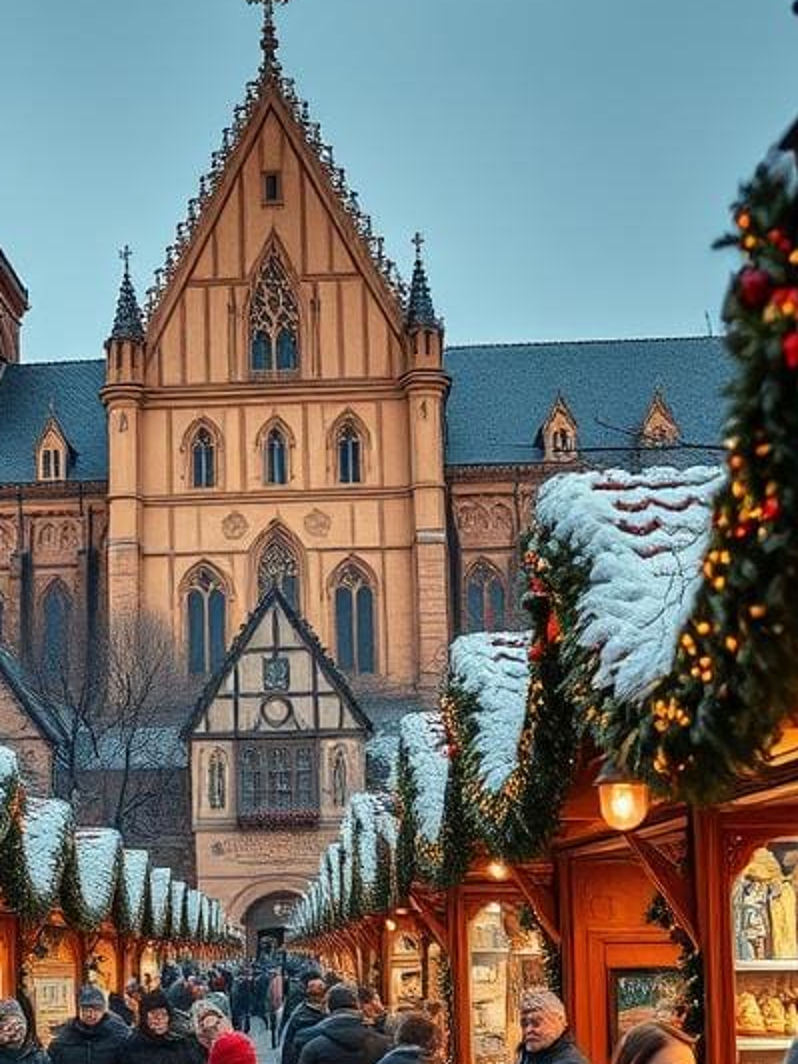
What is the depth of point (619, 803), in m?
6.668
